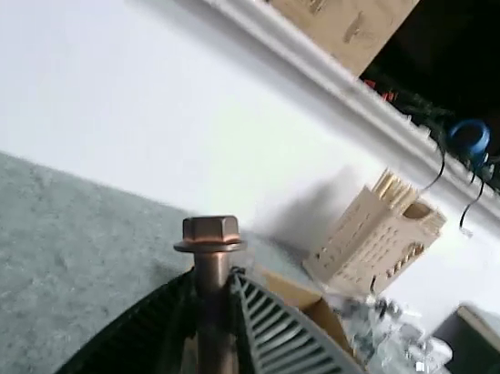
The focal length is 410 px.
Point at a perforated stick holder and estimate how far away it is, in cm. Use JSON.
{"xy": [386, 227], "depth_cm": 59.1}
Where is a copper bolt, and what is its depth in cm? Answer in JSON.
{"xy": [210, 237], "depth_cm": 13.0}
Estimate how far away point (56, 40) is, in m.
0.386
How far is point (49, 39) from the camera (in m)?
0.383
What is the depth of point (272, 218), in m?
0.650
